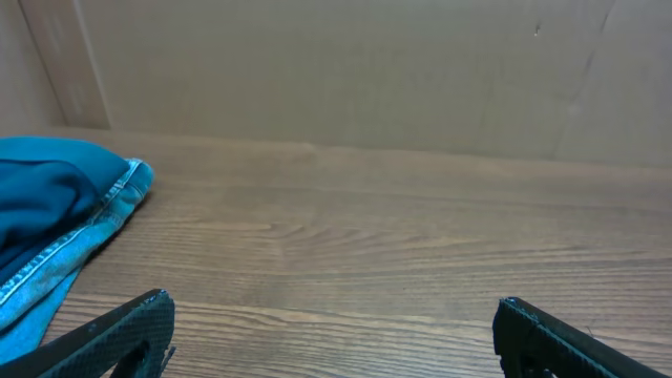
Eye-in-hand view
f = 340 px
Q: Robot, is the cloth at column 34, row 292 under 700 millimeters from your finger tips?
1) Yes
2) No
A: 1)
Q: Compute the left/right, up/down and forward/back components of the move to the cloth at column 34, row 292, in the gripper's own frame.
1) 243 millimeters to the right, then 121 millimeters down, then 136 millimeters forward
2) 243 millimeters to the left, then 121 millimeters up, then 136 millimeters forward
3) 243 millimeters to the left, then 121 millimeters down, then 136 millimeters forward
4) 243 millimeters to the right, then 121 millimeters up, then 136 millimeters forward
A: 3)
